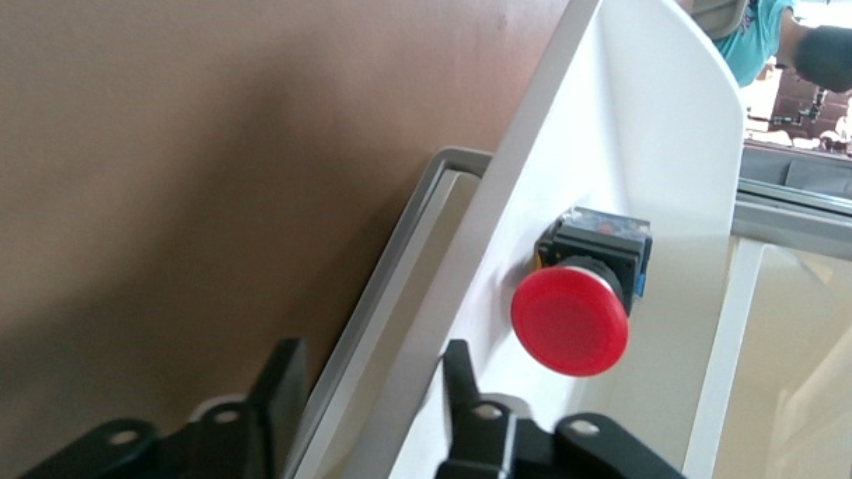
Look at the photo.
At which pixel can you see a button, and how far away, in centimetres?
(572, 311), 19.0 cm

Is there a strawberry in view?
No

